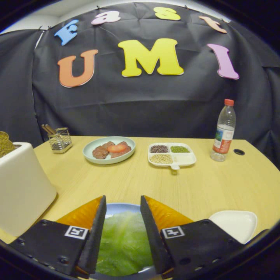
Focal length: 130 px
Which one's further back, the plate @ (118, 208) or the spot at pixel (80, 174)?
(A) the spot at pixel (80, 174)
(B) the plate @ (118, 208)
(A) the spot at pixel (80, 174)
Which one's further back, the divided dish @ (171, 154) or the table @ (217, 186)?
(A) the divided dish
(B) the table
(A) the divided dish
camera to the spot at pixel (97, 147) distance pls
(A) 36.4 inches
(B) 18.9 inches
(B) 18.9 inches
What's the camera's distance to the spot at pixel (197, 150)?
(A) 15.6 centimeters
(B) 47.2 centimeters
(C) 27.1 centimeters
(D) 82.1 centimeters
(B) 47.2 centimeters
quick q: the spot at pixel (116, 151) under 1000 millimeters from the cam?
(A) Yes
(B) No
(A) Yes
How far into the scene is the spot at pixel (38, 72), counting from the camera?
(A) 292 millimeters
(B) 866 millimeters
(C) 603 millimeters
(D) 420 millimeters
(C) 603 millimeters
